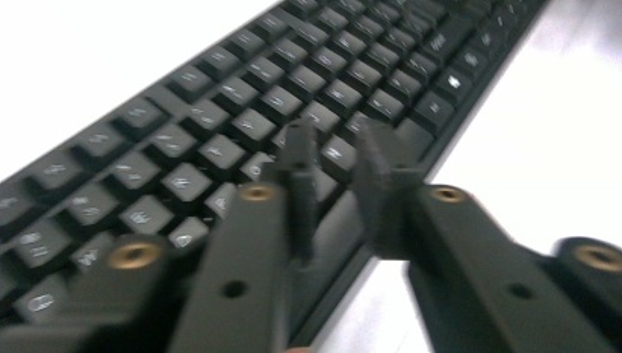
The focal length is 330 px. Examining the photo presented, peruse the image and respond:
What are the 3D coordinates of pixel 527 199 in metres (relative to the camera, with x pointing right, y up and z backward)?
(0.107, -0.011, -0.161)

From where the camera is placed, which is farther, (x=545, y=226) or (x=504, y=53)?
(x=504, y=53)

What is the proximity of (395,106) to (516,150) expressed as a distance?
0.076 meters

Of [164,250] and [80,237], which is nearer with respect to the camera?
[164,250]

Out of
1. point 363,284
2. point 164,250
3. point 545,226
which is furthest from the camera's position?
point 545,226

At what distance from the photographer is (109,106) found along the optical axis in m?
0.169

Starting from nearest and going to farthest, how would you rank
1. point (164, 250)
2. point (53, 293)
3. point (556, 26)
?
point (164, 250), point (53, 293), point (556, 26)

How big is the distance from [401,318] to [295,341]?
0.045m

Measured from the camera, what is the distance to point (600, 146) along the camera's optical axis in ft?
0.599

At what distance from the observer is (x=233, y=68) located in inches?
6.39

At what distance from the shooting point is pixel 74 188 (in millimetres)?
126

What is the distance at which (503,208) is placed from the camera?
0.157 metres

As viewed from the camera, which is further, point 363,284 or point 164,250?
point 363,284

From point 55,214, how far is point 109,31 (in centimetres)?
13.4

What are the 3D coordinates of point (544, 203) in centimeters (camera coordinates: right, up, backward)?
(11.5, -1.3, -16.0)

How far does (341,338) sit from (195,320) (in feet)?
0.292

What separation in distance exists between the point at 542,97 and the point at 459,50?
0.061 meters

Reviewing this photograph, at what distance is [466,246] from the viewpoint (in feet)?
0.197

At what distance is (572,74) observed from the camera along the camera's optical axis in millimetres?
213

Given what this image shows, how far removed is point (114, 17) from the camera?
20.6cm

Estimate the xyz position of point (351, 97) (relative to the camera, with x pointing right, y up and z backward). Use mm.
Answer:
(20, 38, -158)

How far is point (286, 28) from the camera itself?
0.589ft

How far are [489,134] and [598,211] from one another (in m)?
0.063
